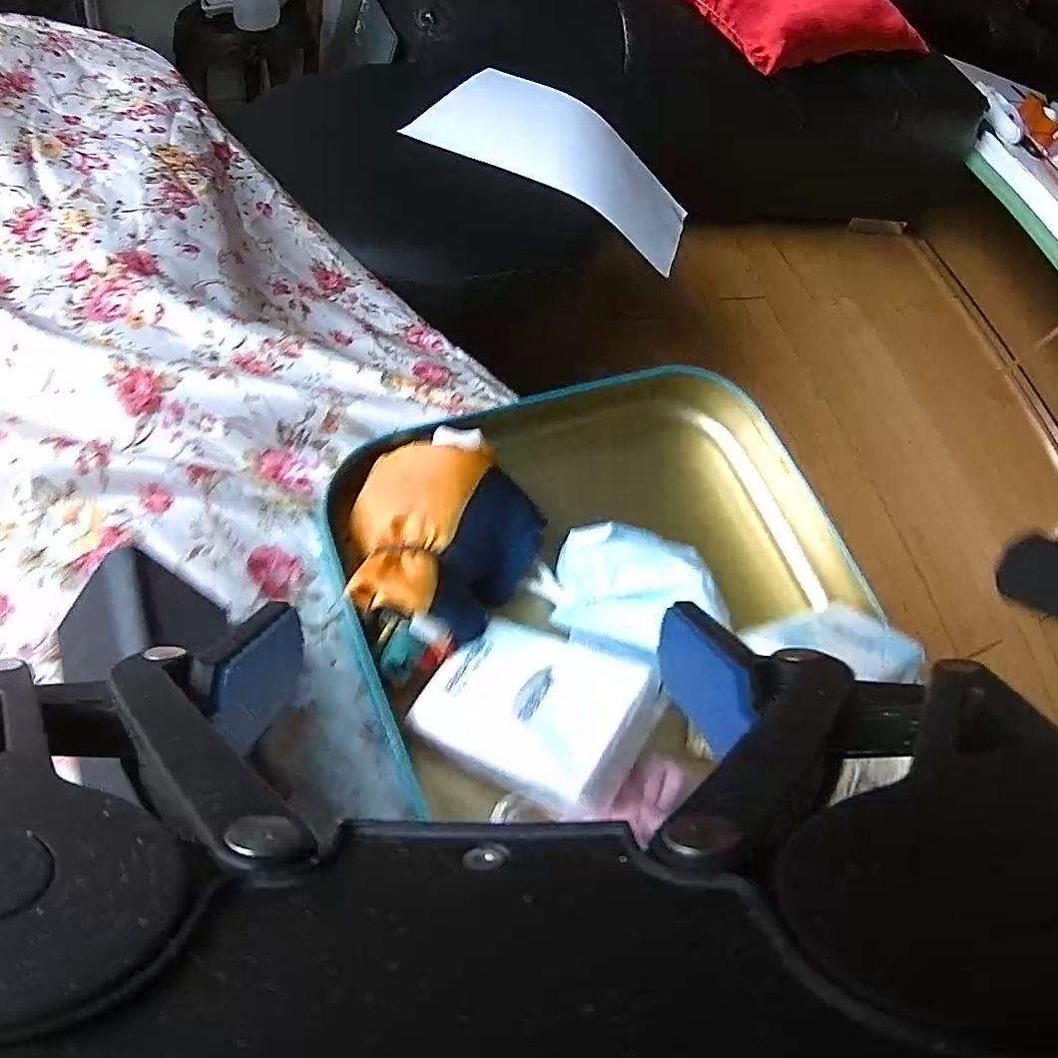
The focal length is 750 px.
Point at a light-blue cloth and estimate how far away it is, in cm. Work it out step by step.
Location: (620, 577)
Edge pixels: (555, 570), (727, 610)
Apparent size = sqrt((727 - 555)^2 + (610 - 570)^2) = 177 px
Physical size ≈ 6.1 cm
Distance from the camera = focal length * physical size / apparent size = 750 * 6.1 / 177 = 25.8 cm
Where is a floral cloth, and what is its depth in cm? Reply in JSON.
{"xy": [5, 320], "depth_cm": 28.1}
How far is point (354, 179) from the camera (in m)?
0.538
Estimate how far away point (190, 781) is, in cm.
6.3
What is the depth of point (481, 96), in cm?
65.2
